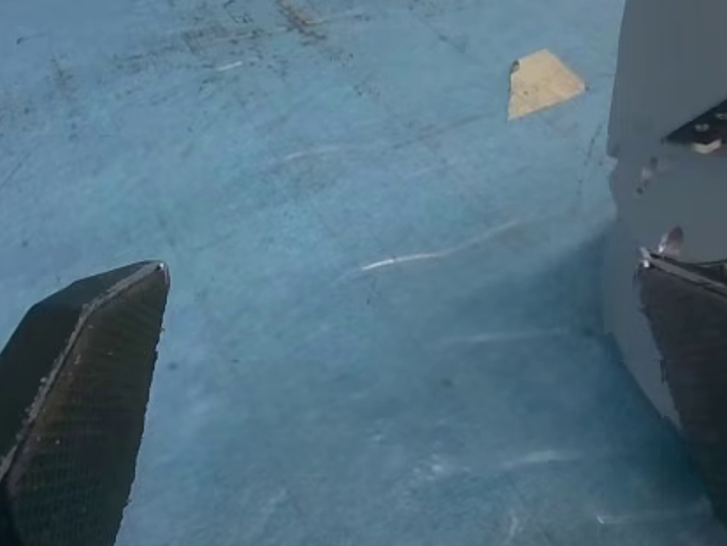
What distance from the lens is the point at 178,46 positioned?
0.234 m

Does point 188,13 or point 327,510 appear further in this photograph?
point 188,13

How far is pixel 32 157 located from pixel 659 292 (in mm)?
177

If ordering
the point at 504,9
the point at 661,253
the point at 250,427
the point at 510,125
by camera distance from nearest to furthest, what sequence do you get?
the point at 661,253, the point at 250,427, the point at 510,125, the point at 504,9

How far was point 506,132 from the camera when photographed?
0.198 metres

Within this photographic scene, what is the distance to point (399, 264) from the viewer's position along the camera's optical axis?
0.548 feet

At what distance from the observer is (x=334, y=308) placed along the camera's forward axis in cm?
15.8

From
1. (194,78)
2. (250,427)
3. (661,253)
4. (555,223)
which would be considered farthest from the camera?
(194,78)

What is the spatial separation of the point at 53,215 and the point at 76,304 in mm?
114

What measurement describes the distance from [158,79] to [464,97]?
9.9 cm

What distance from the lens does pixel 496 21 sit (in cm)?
23.7

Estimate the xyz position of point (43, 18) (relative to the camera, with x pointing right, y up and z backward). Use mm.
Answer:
(-125, 100, -256)

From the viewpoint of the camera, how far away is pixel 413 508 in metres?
0.128

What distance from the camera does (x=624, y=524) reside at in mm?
127

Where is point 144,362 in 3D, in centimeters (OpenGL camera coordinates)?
(-3.1, -1.3, -9.7)

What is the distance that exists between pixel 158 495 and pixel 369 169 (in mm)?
100

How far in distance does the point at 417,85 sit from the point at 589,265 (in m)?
0.083

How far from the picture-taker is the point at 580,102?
206 millimetres

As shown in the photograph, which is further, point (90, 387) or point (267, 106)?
point (267, 106)

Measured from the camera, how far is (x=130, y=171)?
0.630ft

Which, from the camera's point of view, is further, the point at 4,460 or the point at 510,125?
the point at 510,125

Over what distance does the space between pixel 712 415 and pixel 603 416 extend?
2.09 inches

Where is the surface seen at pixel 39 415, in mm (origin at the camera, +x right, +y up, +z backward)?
(-31, -14, -66)
